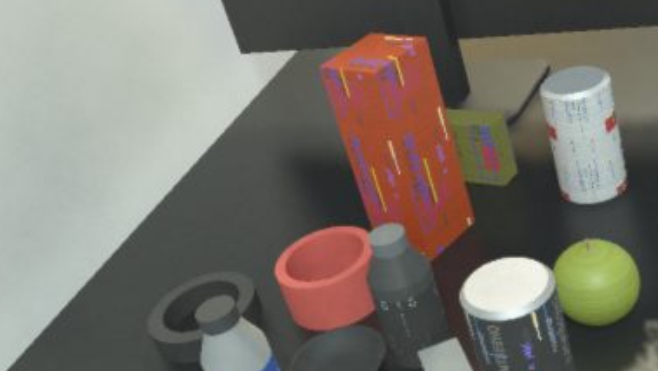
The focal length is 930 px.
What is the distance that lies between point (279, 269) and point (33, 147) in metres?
0.39

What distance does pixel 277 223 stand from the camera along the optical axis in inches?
41.23

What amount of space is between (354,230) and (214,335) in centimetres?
23.6

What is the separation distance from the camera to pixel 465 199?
0.91 meters

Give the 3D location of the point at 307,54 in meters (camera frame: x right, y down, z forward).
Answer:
(-0.034, -0.207, 1.485)

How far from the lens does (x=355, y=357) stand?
799 mm

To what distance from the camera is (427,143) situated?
86.1cm

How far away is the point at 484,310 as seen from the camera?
61.0cm

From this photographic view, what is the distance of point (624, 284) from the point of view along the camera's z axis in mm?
708

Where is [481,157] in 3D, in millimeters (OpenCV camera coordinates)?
(159, -29, 968)

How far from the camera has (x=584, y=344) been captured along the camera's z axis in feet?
2.40

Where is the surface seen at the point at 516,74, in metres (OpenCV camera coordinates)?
(0.239, -0.142, 1.175)

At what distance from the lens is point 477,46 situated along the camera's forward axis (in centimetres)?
131.5

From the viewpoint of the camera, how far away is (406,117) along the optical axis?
83.6 cm
